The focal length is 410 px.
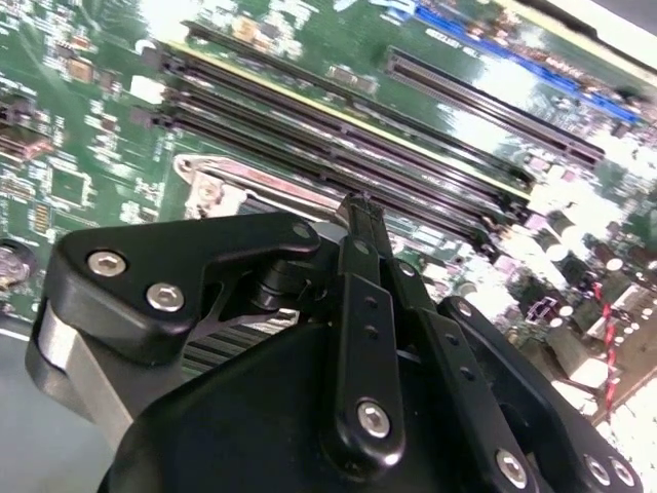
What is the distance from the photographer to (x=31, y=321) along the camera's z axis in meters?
0.211

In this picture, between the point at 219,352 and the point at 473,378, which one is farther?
the point at 219,352

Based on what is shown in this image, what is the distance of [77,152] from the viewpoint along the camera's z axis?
16.5 cm

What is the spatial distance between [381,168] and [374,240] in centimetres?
3.8

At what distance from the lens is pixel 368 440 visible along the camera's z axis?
0.061 metres

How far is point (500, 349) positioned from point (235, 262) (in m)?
0.074

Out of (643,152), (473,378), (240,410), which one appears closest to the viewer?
(240,410)

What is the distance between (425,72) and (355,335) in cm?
9.9

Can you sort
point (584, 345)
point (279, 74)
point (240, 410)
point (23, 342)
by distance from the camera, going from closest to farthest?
point (240, 410) → point (279, 74) → point (584, 345) → point (23, 342)

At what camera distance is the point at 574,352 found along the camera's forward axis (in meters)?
0.186

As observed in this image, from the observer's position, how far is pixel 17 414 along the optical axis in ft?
0.585

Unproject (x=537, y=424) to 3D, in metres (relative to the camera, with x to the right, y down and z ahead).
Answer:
(0.049, 0.042, 0.094)

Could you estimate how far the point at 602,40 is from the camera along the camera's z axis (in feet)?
0.259

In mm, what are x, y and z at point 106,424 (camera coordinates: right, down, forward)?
(-38, 31, 69)

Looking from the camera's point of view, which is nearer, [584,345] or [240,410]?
[240,410]

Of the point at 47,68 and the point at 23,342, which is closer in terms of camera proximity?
the point at 47,68

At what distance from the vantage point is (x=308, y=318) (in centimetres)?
11.1

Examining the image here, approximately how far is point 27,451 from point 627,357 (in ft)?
0.862

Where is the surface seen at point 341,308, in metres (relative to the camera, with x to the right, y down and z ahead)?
(0.003, 0.014, 0.089)

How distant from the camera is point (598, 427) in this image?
184 millimetres

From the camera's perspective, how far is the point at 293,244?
10.7 centimetres
